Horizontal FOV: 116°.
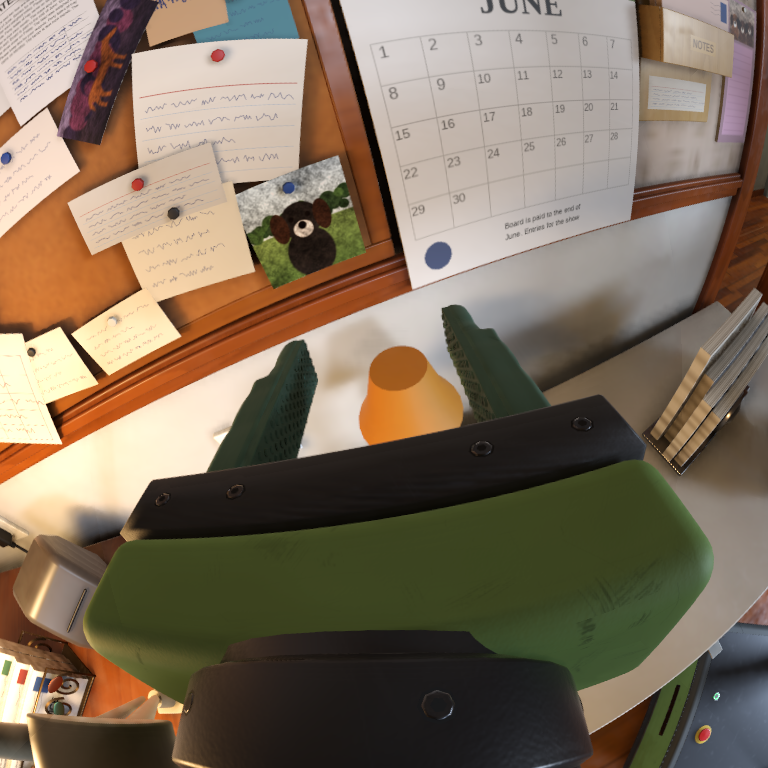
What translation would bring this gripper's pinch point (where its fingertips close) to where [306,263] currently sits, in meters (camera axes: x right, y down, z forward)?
(-0.057, -0.075, 0.099)

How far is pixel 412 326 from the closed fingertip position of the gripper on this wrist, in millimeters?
219

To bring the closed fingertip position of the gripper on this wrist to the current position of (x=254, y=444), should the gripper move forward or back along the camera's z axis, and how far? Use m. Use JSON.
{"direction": "back", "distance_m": 0.076}

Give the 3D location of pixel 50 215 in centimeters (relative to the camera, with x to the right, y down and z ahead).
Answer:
(-24.0, -12.1, 17.9)

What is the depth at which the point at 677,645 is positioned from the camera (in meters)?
0.27

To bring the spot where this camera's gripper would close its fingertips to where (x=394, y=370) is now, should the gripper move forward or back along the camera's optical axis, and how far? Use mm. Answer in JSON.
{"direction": "forward", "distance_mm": 120}

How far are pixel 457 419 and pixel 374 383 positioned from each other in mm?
86

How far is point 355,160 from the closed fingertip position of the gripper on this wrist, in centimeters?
15.5

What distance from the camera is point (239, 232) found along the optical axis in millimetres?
245

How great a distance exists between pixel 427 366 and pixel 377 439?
81 millimetres

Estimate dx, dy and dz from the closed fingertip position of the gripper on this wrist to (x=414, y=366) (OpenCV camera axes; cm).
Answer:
(2.8, 0.5, 11.8)

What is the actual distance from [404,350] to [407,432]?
0.07m

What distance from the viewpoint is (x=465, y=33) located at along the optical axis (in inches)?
7.27

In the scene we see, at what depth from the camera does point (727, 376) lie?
0.33m

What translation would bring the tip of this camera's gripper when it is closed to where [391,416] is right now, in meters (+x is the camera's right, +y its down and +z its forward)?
(0.009, 0.046, 0.124)

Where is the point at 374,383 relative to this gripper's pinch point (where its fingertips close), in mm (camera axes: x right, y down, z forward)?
(-4, 19, 116)

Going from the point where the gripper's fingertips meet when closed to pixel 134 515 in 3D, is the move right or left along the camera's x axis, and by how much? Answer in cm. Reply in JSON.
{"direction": "left", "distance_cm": 5.4}

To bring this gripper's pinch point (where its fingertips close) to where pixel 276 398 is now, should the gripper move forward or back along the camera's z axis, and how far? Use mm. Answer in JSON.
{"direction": "back", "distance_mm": 53}

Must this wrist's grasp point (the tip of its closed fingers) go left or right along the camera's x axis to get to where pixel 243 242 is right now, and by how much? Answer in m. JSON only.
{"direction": "left", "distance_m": 0.099}

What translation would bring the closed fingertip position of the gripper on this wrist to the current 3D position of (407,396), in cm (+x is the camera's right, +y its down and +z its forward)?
(2.2, 2.9, 11.0)
